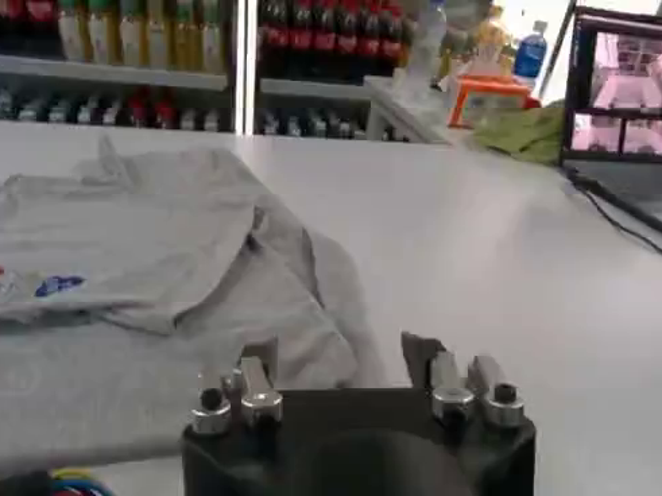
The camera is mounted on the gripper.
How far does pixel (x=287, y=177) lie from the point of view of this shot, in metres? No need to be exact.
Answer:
About 0.6 m
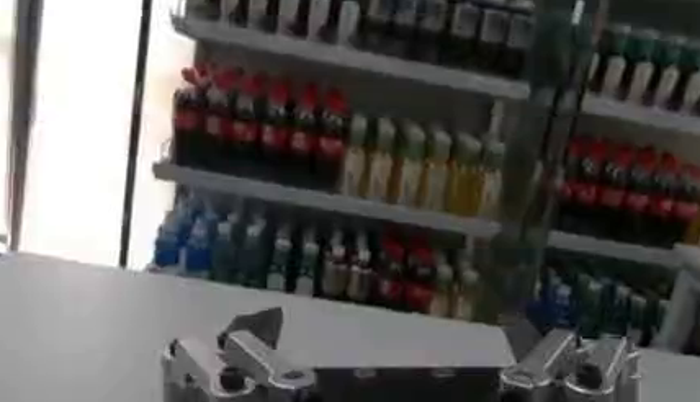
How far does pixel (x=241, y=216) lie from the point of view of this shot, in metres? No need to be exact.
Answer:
About 1.5 m
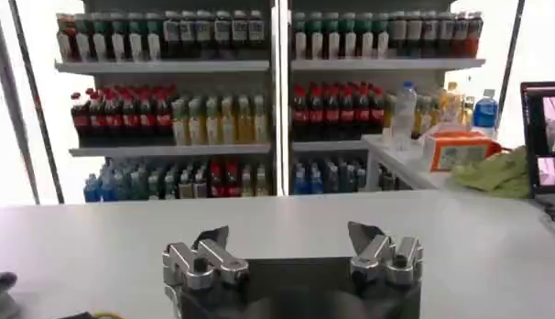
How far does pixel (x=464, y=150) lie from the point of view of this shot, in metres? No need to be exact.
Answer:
About 0.8 m
